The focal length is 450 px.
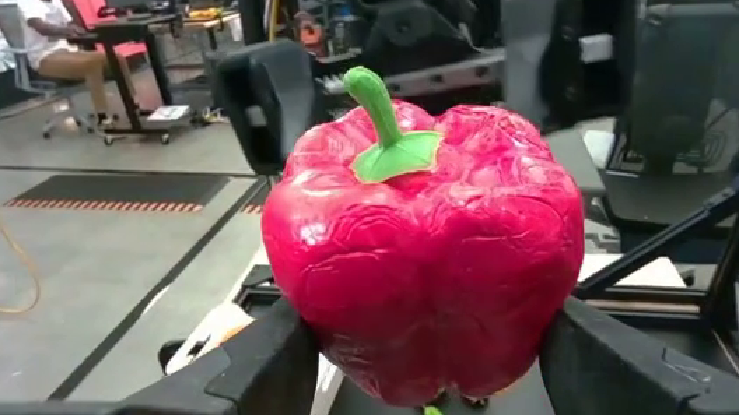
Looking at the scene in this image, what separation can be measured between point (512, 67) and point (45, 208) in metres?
3.832

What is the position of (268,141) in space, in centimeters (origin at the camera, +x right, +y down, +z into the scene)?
(-4.9, -3.2, 22.6)

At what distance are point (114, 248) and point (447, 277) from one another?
2.999 metres

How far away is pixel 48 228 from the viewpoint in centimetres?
296.5

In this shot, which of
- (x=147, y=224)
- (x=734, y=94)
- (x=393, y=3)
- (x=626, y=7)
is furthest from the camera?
(x=147, y=224)

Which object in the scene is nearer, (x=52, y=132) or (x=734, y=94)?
(x=734, y=94)

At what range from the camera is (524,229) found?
0.080 m

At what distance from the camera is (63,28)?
14.075ft

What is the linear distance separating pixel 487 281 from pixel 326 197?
0.112 feet

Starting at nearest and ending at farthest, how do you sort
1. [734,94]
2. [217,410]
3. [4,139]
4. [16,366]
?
[217,410] < [734,94] < [16,366] < [4,139]

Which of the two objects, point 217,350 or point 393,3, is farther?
point 393,3

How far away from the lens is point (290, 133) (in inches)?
7.39

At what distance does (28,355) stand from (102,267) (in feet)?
2.097

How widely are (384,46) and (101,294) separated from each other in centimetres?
251.6

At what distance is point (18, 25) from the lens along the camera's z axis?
487.2cm

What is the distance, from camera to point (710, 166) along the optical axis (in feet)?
5.656

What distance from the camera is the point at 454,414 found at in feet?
1.794

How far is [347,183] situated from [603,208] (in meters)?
1.695

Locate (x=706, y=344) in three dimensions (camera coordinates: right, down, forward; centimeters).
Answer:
(47.5, 19.3, 60.6)

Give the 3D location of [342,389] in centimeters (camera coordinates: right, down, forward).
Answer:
(-3.6, 24.4, 59.8)

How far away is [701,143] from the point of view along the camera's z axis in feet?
5.547

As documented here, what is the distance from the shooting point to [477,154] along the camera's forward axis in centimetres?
9.2

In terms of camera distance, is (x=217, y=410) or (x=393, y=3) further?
(x=393, y=3)
